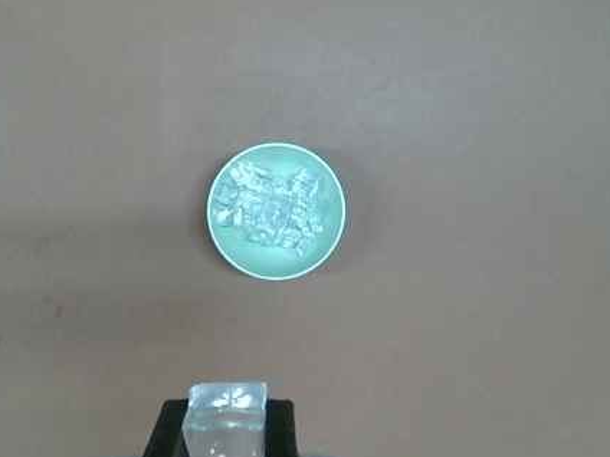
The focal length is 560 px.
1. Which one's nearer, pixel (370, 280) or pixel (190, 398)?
Pixel (190, 398)
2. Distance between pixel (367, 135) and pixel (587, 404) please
~0.403 metres
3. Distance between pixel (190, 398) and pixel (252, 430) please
~0.020 metres
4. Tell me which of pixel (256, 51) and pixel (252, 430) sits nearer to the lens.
Pixel (252, 430)
